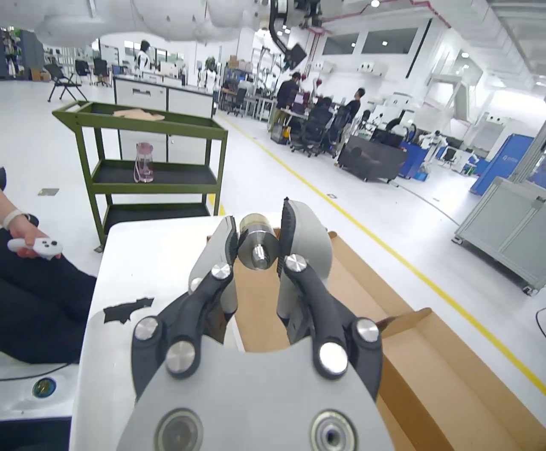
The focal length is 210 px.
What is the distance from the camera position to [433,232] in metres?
2.347

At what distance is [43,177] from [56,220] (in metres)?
0.730

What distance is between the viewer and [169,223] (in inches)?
24.38

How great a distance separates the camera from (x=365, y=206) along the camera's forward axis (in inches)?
100.96

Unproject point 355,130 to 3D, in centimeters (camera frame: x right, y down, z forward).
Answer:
(185.1, -181.2, 417.0)

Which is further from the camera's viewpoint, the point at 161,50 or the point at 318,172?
the point at 161,50

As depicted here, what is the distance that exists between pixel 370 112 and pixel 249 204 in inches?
138.75

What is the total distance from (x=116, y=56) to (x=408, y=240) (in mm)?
6573

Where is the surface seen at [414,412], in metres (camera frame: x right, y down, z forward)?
(0.230, 0.300, 0.284)

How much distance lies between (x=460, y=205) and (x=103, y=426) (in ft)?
16.104

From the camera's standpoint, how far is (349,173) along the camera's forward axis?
12.215 ft

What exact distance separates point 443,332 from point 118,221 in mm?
1530

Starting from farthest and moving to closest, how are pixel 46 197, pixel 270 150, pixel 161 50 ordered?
pixel 161 50
pixel 270 150
pixel 46 197

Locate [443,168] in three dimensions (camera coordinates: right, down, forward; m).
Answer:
(4.727, -1.308, 5.158)

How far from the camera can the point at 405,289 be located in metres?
1.438

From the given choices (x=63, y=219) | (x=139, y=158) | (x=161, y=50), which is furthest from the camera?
(x=161, y=50)

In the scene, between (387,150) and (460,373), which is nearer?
(460,373)

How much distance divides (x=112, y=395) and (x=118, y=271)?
250mm

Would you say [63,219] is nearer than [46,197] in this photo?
Yes

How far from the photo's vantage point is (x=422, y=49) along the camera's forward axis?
405.7cm

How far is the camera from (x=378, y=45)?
189.72 inches

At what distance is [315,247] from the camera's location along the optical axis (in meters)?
0.102

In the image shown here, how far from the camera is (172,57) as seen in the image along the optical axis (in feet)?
15.832
